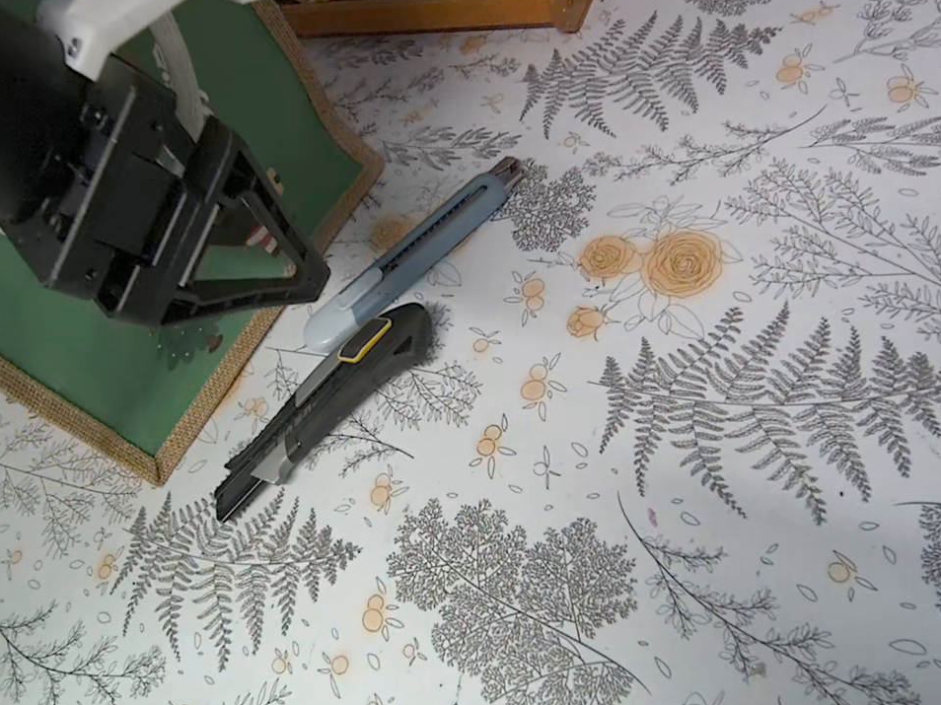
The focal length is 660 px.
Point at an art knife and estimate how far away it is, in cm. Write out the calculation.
Location: (478, 199)
Endpoints: (305, 347), (522, 165)
Size in the image = √((522 - 305)² + (347 - 165)²) = 283 px
Physical size ≈ 16.9 cm
Distance = focal length · physical size / size in the image = 660 · 16.9 / 283 = 39.4 cm
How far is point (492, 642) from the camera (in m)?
0.294
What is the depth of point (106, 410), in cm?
37.7
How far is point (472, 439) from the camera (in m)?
0.344
